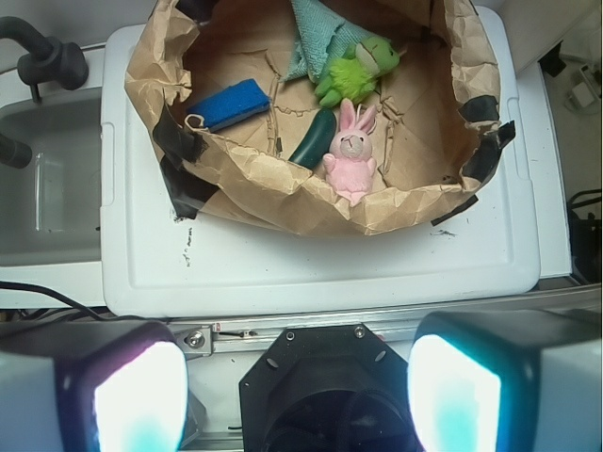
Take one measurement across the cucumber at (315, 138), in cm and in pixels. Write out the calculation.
Actual size ≈ 2.3 cm
Endpoints: (306, 133), (329, 146)
Apparent size = √((329 - 306)² + (146 - 133)²) = 26 px
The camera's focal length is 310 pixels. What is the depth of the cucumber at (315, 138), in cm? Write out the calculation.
Distance from the camera = focal length · actual size / apparent size = 310 · 2.3 / 26 = 27.4 cm
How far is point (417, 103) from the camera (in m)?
0.293
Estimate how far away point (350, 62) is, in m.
0.269
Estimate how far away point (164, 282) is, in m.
0.288
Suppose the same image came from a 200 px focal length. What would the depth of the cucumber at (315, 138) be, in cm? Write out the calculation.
Distance from the camera = focal length · actual size / apparent size = 200 · 2.3 / 26 = 17.7 cm
